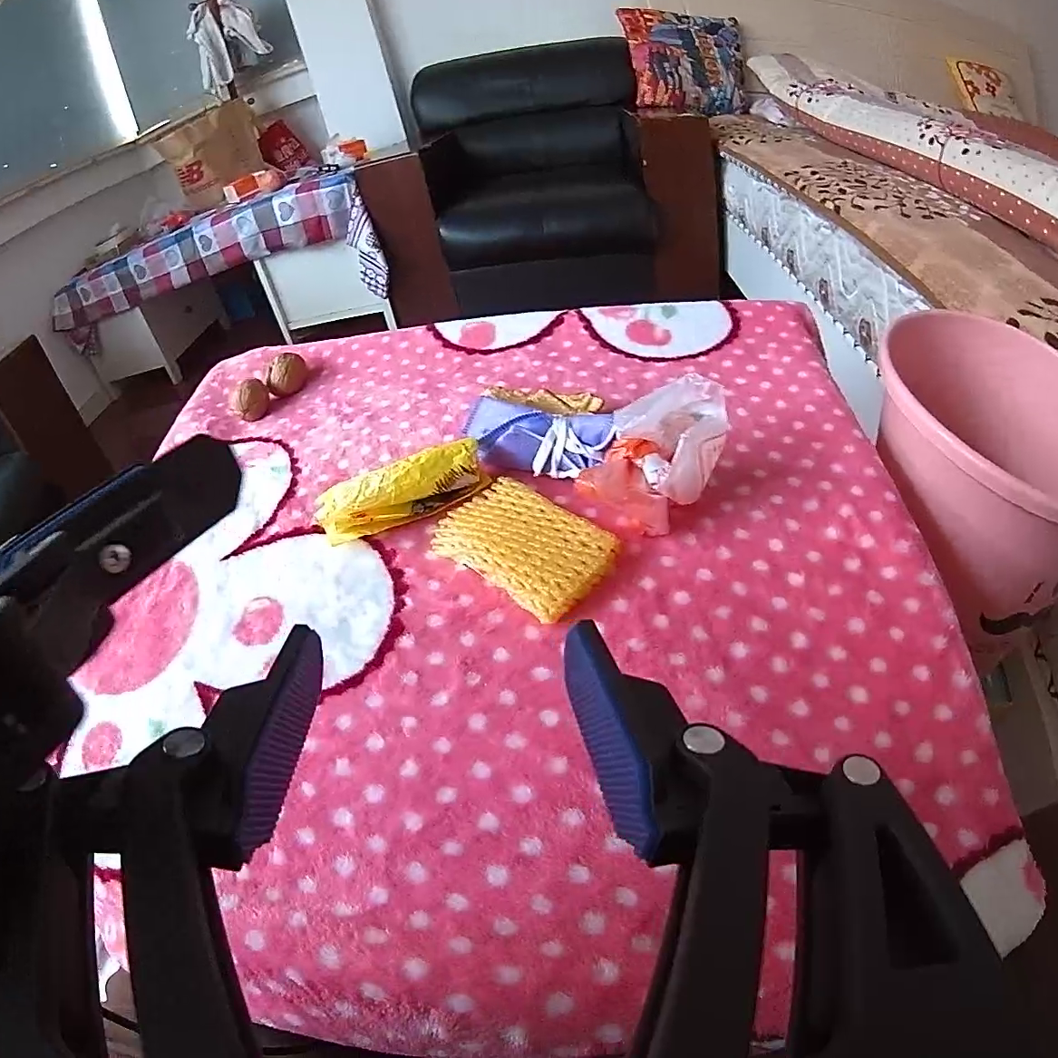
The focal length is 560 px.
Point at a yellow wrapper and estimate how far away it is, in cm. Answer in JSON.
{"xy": [398, 485], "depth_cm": 29.1}
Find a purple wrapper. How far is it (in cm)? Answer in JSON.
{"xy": [534, 429], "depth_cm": 29.2}
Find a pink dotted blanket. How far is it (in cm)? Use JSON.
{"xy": [770, 606], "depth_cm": 20.9}
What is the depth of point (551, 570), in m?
0.240
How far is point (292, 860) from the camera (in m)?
0.172
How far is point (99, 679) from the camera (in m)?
0.260
